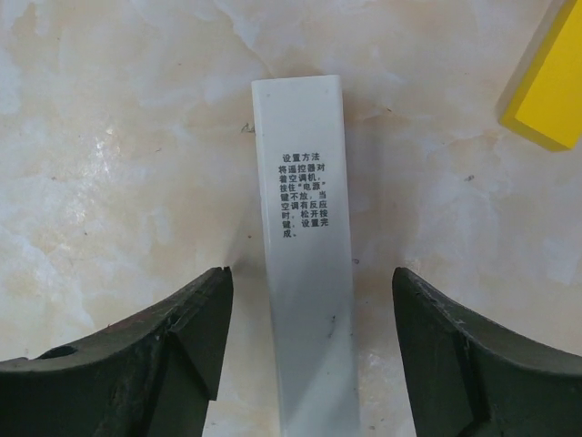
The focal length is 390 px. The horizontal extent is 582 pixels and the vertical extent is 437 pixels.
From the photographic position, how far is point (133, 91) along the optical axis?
0.506ft

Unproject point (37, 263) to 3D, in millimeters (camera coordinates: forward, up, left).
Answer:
(164, -18, 101)

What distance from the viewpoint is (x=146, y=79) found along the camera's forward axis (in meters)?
0.15

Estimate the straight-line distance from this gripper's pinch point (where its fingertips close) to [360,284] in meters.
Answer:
0.02

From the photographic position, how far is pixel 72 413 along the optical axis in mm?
56

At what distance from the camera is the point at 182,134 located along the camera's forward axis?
15.4 cm

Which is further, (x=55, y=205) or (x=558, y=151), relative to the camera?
(x=55, y=205)

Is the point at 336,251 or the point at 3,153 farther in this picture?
the point at 3,153

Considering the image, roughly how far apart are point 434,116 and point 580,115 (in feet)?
0.17

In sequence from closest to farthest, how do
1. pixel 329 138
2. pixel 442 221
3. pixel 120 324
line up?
pixel 120 324 → pixel 329 138 → pixel 442 221

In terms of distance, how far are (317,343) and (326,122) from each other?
0.241 feet

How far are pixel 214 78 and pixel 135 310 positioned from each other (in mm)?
97

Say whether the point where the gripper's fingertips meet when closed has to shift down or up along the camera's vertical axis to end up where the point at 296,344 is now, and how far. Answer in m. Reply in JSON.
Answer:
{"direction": "down", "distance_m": 0.021}

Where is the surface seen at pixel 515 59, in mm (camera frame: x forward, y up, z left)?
(142, 60, -85)

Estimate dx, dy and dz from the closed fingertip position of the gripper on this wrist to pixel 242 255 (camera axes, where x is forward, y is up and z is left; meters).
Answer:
(0.009, 0.007, 0.026)

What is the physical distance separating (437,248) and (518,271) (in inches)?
1.35

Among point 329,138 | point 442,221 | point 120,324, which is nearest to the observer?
point 120,324

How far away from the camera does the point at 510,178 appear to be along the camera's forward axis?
0.15 m

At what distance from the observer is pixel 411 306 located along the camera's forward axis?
11.6 cm

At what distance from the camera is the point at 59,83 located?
156mm

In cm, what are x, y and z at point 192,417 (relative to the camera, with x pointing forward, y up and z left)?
(10.5, -5.2, 2.6)

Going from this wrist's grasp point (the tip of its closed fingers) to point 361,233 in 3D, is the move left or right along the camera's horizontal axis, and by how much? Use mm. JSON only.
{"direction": "right", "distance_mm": 20}

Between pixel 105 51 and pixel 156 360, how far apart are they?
12.4cm

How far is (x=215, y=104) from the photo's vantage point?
152 mm

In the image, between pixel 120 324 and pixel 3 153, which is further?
pixel 3 153

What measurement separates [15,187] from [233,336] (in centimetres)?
10.4

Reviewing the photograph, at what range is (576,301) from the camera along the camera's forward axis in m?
0.15
